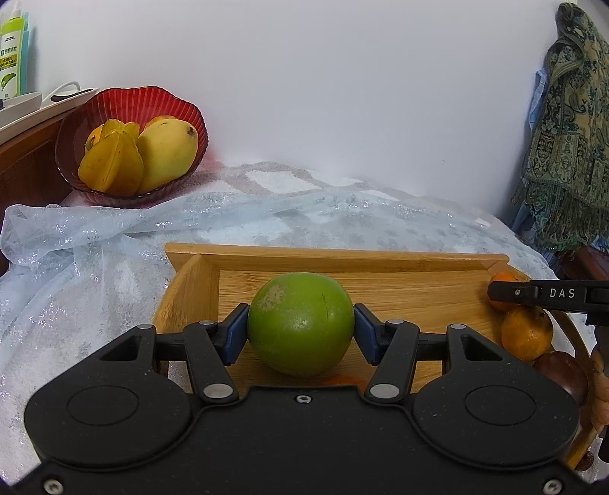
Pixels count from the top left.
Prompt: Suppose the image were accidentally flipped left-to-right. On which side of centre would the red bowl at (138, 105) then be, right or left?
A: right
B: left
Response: A

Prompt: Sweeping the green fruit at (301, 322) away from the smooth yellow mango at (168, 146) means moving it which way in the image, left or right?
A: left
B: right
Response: B

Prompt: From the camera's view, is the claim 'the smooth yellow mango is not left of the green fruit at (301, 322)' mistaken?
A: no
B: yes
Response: B

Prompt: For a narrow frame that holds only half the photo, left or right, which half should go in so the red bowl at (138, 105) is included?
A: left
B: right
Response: A

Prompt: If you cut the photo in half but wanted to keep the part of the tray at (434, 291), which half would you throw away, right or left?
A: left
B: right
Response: A

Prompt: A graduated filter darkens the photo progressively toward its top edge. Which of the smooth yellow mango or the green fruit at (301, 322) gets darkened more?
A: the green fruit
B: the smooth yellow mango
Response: B

